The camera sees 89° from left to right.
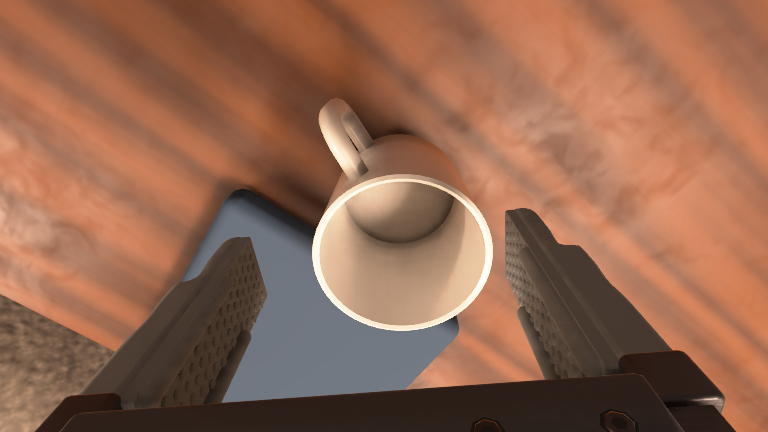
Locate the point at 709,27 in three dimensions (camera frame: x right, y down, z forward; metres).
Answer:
(0.195, -0.113, 0.237)

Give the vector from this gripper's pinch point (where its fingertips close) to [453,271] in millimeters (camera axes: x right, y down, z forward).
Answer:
(43, 18, 82)

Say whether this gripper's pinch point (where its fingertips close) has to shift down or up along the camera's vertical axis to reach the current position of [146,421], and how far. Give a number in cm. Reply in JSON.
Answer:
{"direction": "down", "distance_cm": 1.8}

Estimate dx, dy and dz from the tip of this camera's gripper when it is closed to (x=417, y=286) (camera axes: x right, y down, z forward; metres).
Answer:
(0.022, 0.028, 0.092)

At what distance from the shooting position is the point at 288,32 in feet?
0.795

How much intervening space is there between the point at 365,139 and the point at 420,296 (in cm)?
10.1

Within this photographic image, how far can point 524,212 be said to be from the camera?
13.8 centimetres

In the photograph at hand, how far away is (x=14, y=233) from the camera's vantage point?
304mm

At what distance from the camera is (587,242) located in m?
0.299

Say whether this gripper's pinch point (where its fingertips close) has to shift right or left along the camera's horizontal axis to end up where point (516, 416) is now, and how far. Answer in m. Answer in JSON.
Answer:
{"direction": "right", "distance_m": 0.021}

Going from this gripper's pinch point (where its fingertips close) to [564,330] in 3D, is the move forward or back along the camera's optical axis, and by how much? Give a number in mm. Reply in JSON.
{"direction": "back", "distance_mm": 65}

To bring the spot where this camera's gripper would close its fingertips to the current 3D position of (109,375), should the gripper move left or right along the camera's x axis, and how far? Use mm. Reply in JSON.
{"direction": "left", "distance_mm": 60}

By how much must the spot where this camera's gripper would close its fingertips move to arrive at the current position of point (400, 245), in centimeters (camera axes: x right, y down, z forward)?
(1.4, 0.7, 14.0)

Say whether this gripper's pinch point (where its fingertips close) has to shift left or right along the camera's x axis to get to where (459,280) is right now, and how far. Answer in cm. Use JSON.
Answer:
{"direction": "right", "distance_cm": 4.4}

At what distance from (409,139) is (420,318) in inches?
4.31

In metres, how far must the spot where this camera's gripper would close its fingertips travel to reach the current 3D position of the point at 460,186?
0.065

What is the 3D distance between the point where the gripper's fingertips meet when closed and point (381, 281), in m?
0.100

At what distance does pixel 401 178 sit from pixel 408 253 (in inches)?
4.39

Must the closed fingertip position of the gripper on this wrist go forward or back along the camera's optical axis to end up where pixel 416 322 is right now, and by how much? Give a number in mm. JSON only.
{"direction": "forward", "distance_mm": 63}

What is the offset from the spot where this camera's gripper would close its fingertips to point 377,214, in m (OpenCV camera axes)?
(-0.003, -0.016, 0.133)
